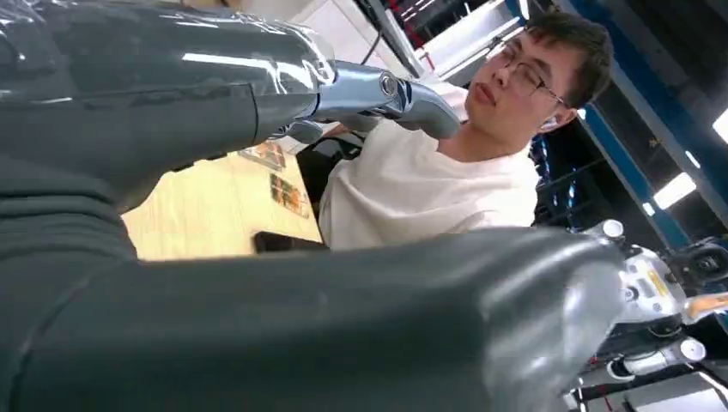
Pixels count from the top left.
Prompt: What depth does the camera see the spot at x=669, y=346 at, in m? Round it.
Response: Roughly 1.55m from the viewpoint.

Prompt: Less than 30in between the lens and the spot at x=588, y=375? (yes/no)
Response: No

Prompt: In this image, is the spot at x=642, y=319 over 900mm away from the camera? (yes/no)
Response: Yes

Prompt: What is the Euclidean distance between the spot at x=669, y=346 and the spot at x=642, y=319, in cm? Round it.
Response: Around 15cm, point to point.

